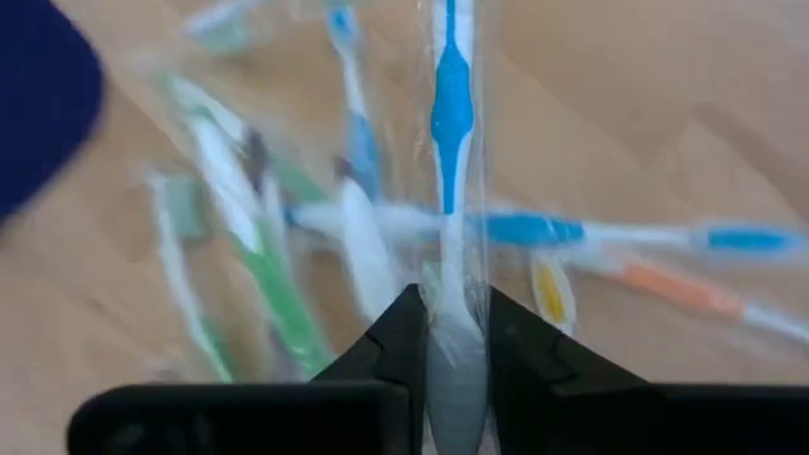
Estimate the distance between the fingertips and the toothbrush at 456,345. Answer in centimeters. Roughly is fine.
Something like 3cm.

